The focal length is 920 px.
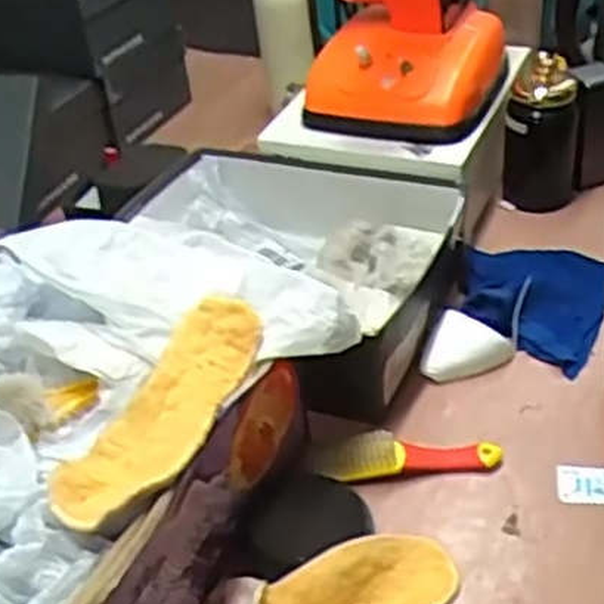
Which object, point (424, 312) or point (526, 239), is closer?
point (424, 312)

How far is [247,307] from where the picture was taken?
0.65m

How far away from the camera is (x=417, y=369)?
2.601ft

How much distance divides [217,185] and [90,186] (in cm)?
12.9

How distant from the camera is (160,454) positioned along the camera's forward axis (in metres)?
0.58

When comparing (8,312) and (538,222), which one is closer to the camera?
(8,312)

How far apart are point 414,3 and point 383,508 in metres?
0.49

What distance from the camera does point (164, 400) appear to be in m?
0.60

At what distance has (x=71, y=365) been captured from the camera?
643 millimetres

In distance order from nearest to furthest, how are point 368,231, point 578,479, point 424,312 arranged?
point 578,479 < point 424,312 < point 368,231

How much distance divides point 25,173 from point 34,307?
35.0 centimetres

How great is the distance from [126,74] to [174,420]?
641 mm

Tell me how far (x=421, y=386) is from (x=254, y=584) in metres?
0.24

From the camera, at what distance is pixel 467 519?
2.248 feet

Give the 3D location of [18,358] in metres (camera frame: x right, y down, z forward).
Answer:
(-0.197, 0.040, 0.655)

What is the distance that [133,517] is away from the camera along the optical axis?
1.839 ft

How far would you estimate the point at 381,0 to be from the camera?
0.93 m

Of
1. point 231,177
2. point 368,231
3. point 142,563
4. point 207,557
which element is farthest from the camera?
point 231,177

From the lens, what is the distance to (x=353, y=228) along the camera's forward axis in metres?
0.89

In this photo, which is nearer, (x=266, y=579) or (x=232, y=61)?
(x=266, y=579)

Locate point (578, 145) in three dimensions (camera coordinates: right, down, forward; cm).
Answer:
(28.9, -16.4, 96.1)

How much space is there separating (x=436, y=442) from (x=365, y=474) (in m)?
0.07

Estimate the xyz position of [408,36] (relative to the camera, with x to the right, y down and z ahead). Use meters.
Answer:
(0.102, -0.255, 0.895)
